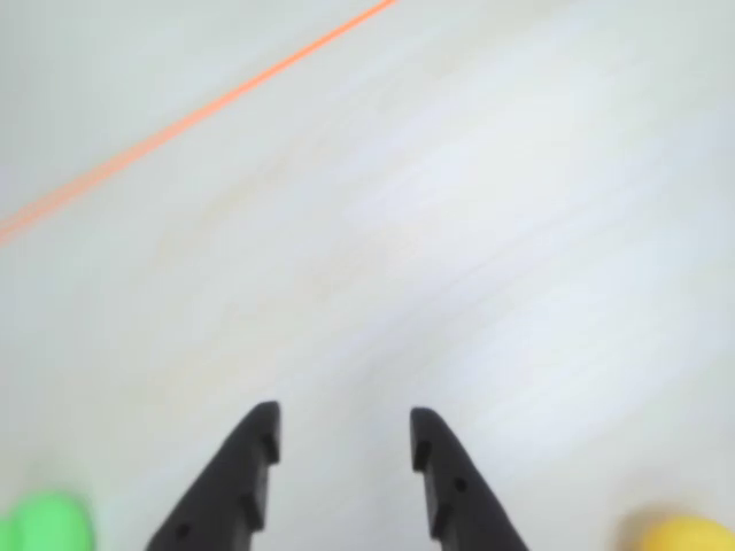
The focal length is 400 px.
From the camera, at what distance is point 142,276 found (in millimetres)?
269

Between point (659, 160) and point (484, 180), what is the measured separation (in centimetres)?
10.5

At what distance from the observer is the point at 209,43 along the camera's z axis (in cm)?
29.5

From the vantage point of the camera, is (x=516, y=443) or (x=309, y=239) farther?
(x=309, y=239)

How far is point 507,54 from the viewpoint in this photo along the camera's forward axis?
0.934 feet

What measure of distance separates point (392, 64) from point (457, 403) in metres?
0.237

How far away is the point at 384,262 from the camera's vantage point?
0.256 m

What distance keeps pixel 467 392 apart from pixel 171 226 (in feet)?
0.713

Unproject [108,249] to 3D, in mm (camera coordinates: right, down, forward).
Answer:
(-156, -36, 276)

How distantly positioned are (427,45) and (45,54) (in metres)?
0.282

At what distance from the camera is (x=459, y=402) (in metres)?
0.208

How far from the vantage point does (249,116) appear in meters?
0.285

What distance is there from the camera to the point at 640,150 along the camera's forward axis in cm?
25.3

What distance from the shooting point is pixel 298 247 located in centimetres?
26.5

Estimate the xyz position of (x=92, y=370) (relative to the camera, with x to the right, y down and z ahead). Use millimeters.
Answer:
(-156, 44, 257)

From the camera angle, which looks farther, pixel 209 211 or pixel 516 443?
pixel 209 211
